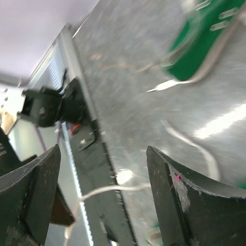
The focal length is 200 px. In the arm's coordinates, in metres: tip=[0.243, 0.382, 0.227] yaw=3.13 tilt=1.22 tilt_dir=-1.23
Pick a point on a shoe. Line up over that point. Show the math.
Shoe: pixel (204, 41)
Spot straight below the gripper: (203, 158)
Error right in the picture ≈ 0.035 m
Error up in the picture ≈ 0.154 m
Picture right, in the arm's axes = (cos(yaw), sin(yaw)) = (cos(3.13), sin(3.13)) = (-1.000, 0.012)
Picture up, in the arm's axes = (-sin(yaw), cos(yaw)) = (-0.012, -1.000)
Move = error right × picture right + error up × picture up = 0.035 × (-1.000, 0.012) + 0.154 × (-0.012, -1.000) = (-0.037, -0.154) m
Goal = tip + move = (0.243, 0.382) + (-0.037, -0.154) = (0.206, 0.228) m
Length of the move = √((-0.037)² + (-0.154)²) = 0.158 m
Lined up to begin with (within 0.02 m)? 0.158 ≥ 0.02, so no
